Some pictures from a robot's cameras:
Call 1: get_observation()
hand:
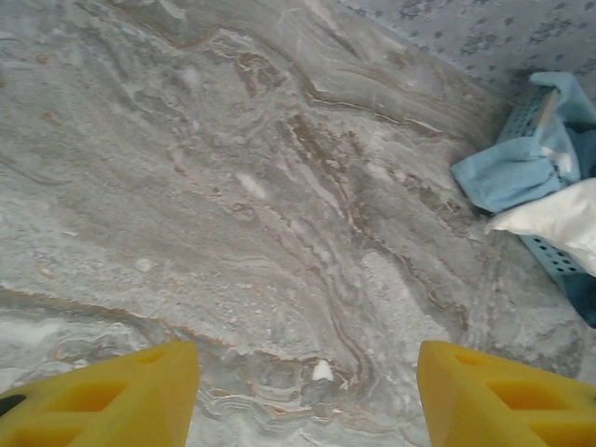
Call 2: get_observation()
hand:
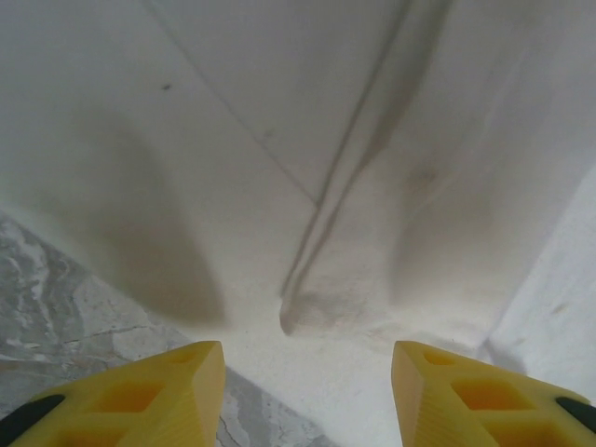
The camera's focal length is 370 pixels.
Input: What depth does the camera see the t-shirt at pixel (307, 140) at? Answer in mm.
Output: 85 millimetres
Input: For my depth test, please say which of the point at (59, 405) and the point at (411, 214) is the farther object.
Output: the point at (411, 214)
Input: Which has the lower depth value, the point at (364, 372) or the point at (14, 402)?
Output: the point at (14, 402)
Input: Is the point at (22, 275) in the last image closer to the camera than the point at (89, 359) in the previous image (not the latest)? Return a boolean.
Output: true
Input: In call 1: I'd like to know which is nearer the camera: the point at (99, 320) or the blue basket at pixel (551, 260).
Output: the point at (99, 320)
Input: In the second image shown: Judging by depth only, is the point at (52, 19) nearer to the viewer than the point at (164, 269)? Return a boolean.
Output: true
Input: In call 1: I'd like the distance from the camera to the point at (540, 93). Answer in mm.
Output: 511 millimetres
